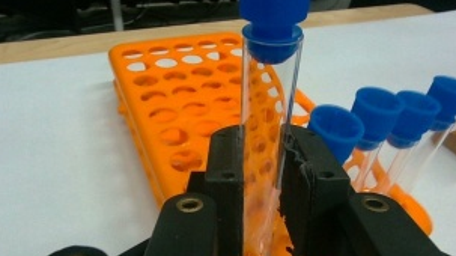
Query: Width of the blue cap at column 336, row 124 please. Answer in inches.
Result: 0.6 inches
Query: What's the depth of the blue cap at column 336, row 124 in this frame in inches?
Result: 3.4 inches
